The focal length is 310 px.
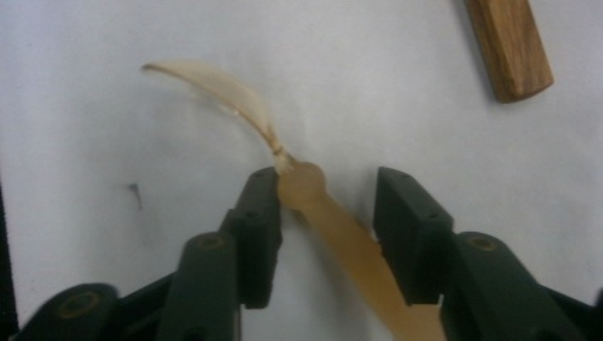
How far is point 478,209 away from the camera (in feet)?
0.369

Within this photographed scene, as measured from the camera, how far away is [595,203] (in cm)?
11.3

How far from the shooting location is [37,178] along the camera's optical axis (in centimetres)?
10.9

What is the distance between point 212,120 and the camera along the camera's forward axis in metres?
0.109

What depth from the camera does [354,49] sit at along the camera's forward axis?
108 millimetres

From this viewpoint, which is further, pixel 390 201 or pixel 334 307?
pixel 334 307

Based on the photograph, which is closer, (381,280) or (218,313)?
(218,313)

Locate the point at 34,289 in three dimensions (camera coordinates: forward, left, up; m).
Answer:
(0.112, 0.097, -0.043)

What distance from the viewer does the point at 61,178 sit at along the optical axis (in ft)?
0.359

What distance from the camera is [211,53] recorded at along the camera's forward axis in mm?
107

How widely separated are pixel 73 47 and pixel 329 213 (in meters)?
0.104

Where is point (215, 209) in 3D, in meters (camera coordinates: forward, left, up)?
(0.111, 0.031, -0.014)

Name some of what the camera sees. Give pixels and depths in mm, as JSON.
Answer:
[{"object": "pale tan utensil", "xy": [334, 235], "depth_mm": 91}]

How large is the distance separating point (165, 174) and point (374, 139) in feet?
0.247

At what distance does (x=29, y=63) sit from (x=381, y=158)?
0.417 feet

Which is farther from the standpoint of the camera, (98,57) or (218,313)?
(98,57)

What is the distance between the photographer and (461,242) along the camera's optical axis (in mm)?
65

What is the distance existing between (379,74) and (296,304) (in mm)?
89
